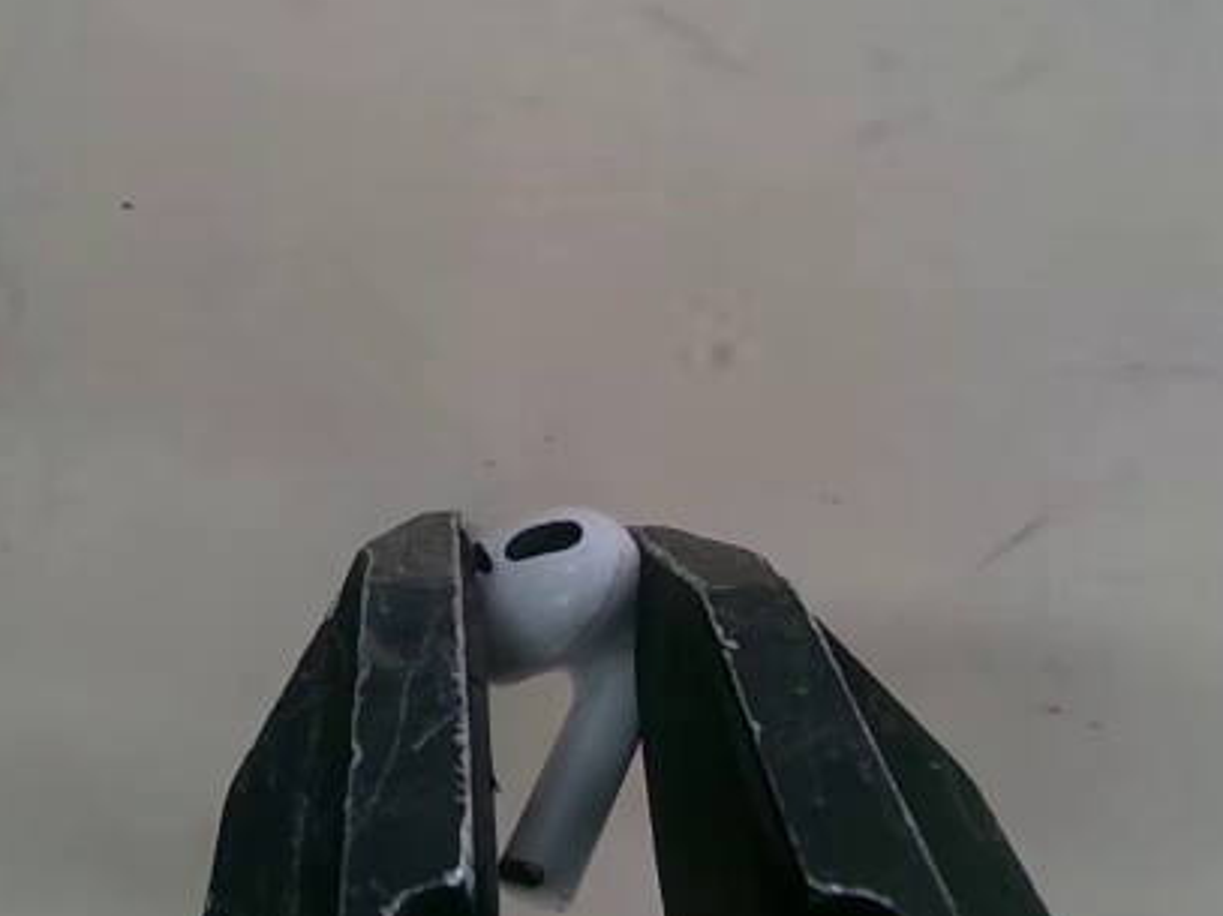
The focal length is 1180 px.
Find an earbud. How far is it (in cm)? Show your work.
Pixel: (563, 569)
Endpoints: (558, 512), (558, 905)
Span in the image = 905 - 512 = 393 px
Physical span ≈ 3.1 cm
Depth = focal length * physical span / span in the image = 1180 * 3.1 / 393 = 9.3 cm
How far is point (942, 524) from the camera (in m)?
0.122
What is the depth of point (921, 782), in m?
0.067
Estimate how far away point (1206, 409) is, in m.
0.119
